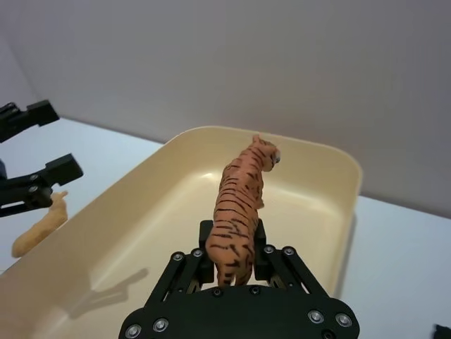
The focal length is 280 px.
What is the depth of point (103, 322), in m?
0.269
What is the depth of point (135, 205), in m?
0.344
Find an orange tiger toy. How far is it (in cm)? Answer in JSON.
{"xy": [229, 245], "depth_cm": 14.2}
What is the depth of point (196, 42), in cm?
36.0
